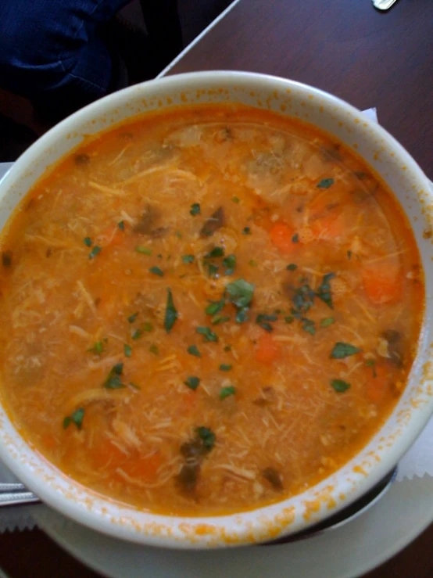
How far away does the vegetable piece at (383, 283) sit from the point where this was shot? Answer in centimetres.
The estimated depth of the vegetable piece at (383, 283) from the camera is 31.6 cm.
What is the true length of the chopped parsley at (169, 313), not its size in pixels? Answer in centimetres.
The longest side of the chopped parsley at (169, 313) is approximately 1.7 cm.
What's the vegetable piece at (383, 283)'s width? Answer in centimetres.
To fit around the vegetable piece at (383, 283), the fingers should spread 1.7 cm.
So how long's the carrot slice at (378, 382)? Answer in centimetres.
Measured along its longest side, the carrot slice at (378, 382) is about 1.5 cm.
Before I do anything, I need to know how wide the chopped parsley at (169, 313) is. Answer in centimetres.
The chopped parsley at (169, 313) is approximately 0.5 cm in width.
I'm wondering how far the carrot slice at (378, 382) is from the vegetable piece at (383, 283). Answer in centimetres.
The segment joining the vegetable piece at (383, 283) and the carrot slice at (378, 382) has a length of 3.9 cm.
